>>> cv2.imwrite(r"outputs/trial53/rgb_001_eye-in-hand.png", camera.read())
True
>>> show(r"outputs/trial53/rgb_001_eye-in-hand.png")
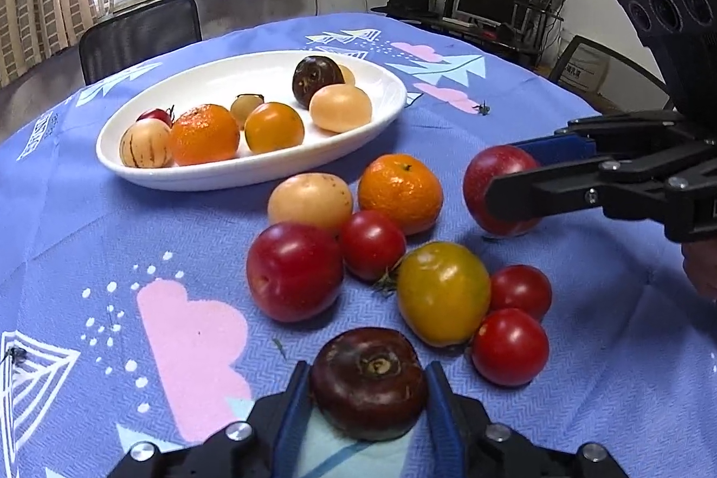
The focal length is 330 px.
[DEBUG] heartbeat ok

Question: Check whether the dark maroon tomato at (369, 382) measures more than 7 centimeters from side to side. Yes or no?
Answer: no

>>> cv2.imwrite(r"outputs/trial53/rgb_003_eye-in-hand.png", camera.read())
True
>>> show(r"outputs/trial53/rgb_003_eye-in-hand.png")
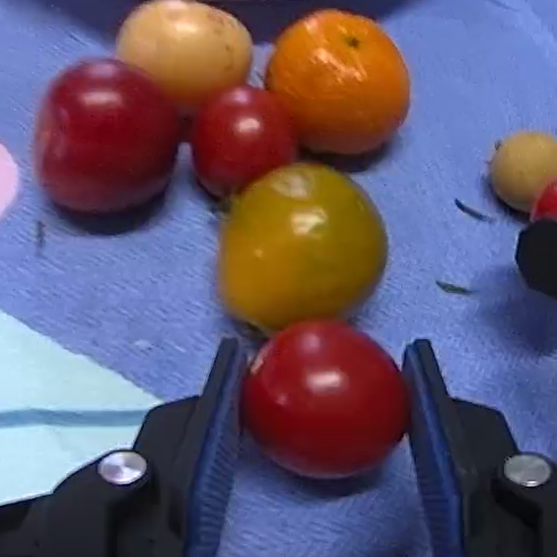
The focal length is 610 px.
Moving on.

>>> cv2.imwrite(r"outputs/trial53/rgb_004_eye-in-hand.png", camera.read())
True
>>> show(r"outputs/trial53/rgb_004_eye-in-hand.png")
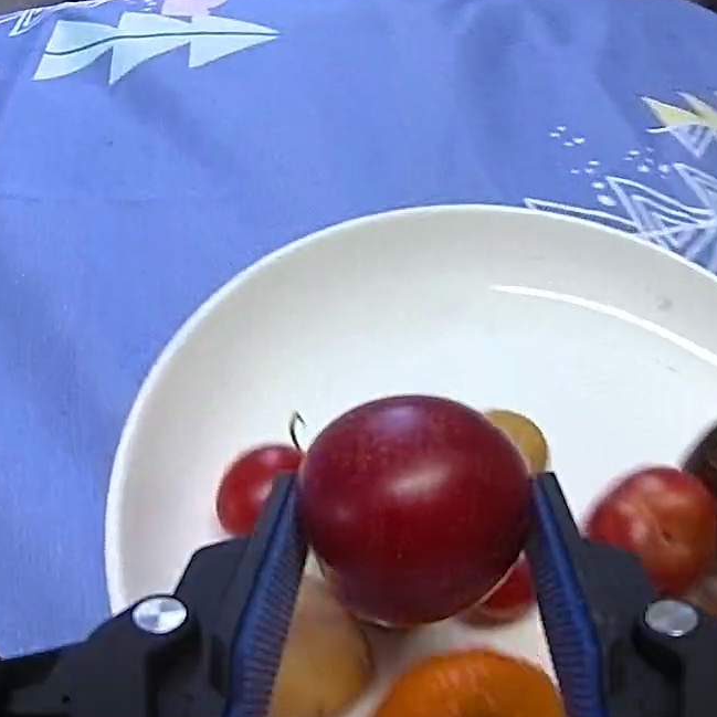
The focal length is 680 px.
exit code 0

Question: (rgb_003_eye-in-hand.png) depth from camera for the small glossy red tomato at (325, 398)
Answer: 10.1 centimeters

